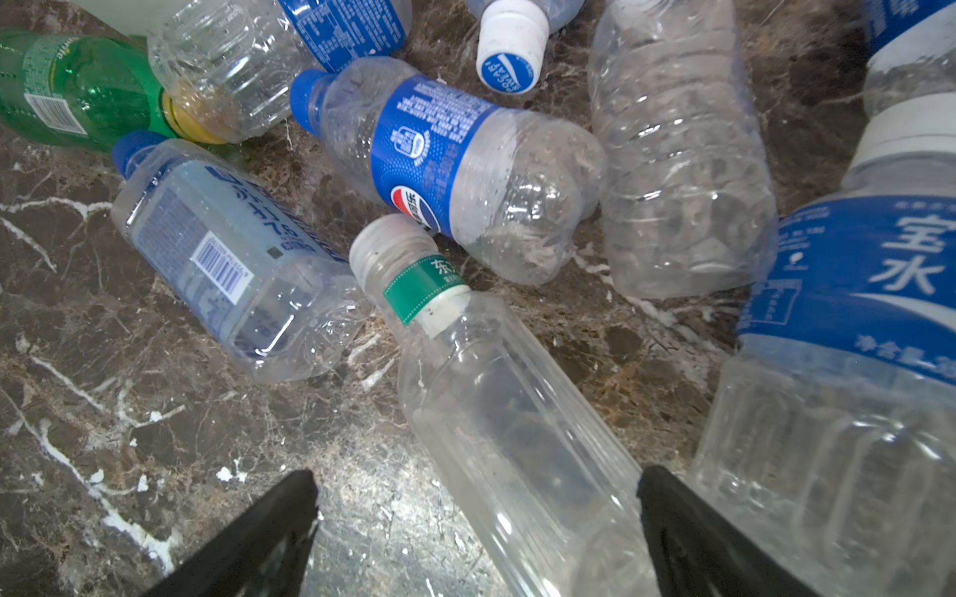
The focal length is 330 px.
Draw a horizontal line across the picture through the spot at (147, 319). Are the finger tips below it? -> yes
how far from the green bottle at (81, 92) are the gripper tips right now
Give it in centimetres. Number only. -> 27.5
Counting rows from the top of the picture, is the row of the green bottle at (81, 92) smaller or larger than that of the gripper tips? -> smaller
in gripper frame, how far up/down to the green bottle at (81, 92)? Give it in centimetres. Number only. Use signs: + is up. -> 9.8
